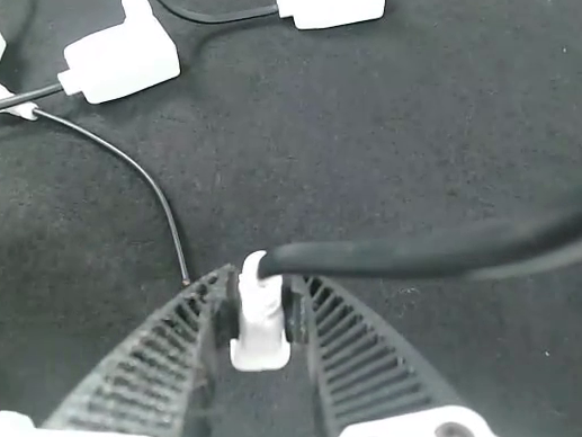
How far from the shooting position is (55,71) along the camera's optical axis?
261 mm

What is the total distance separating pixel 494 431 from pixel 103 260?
0.541ft

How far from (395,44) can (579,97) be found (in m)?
0.091

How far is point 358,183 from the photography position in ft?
0.749

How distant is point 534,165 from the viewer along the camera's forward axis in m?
0.229

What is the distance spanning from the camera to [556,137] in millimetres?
235

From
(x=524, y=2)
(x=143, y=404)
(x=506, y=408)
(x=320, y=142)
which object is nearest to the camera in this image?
(x=143, y=404)

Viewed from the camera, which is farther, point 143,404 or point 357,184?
point 357,184

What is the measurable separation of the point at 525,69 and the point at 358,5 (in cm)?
8.9

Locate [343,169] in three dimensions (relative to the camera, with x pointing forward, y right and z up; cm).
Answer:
(23.2, 2.4, 2.2)

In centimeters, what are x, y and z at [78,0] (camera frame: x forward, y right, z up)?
(28.2, -11.9, 12.2)

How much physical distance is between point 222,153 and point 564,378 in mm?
166

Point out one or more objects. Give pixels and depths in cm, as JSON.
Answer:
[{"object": "small white plug", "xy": [260, 320], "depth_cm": 12.3}]

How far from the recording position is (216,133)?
24.2cm

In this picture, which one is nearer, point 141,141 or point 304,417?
point 304,417

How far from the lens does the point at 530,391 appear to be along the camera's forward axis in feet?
0.625

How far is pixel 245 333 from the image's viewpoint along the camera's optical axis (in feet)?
0.411

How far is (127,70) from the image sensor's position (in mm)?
243
